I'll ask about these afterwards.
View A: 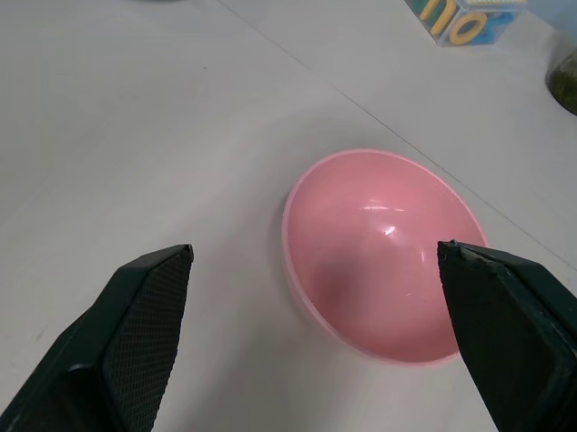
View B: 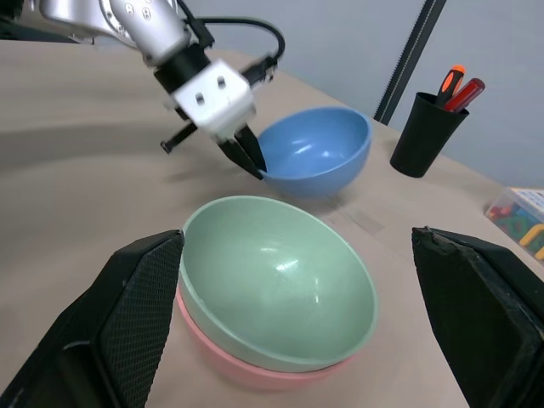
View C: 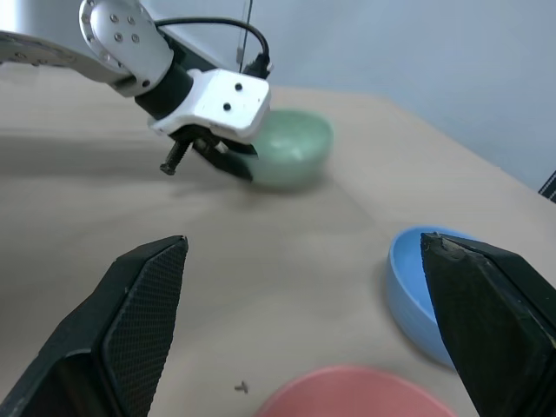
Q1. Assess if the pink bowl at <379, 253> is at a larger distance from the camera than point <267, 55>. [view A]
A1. No

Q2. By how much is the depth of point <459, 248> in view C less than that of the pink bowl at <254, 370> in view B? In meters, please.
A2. 0.087 m

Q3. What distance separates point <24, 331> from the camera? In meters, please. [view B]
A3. Approx. 0.207 m

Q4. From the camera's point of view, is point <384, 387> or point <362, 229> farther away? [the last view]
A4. Point <362, 229>

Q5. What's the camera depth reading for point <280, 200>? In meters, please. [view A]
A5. Approx. 0.265 m

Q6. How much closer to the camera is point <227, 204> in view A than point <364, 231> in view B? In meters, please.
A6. 0.130 m

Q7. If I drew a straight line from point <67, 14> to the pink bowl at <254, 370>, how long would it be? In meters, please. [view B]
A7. Approx. 0.276 m

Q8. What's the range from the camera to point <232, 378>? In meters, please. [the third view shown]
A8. Approx. 0.210 m

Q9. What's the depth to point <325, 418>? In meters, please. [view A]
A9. Approx. 0.205 m

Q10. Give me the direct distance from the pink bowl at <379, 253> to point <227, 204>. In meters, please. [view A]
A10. Approx. 0.115 m

